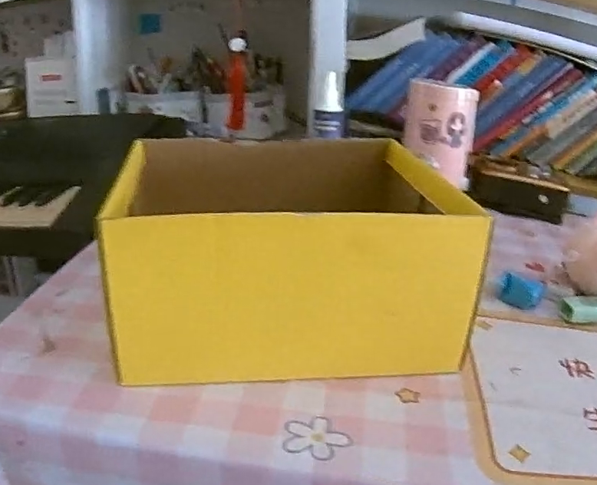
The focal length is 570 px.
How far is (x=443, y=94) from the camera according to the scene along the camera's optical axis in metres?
0.651

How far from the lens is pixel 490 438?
323 mm

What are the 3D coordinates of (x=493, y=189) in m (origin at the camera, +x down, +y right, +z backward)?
(-0.077, 0.255, -0.726)

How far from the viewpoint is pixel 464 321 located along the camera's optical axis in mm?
367

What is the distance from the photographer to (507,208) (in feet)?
2.393

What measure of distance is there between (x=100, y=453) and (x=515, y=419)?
26.2 centimetres

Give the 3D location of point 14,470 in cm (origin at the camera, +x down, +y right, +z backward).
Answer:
(14.6, -19.0, -32.7)

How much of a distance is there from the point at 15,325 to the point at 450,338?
32.6 cm

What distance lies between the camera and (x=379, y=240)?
1.089 ft

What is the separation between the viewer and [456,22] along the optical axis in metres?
0.766

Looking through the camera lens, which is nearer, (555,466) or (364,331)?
(555,466)

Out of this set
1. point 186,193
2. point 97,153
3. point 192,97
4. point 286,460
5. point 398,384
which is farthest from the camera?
point 192,97

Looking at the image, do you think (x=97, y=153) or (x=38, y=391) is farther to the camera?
(x=97, y=153)

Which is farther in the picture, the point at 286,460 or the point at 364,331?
the point at 364,331

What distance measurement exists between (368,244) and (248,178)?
0.695 ft

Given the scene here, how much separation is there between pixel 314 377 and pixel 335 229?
0.103 meters

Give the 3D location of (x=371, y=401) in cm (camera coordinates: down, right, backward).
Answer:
(9.9, 4.7, -35.0)

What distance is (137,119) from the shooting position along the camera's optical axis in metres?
0.849

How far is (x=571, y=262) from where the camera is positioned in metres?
0.493

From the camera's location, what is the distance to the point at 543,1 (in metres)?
0.794

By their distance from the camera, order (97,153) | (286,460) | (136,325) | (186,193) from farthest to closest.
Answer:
(97,153)
(186,193)
(136,325)
(286,460)

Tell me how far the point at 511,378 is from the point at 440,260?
11.3 cm

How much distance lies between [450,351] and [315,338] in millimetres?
96
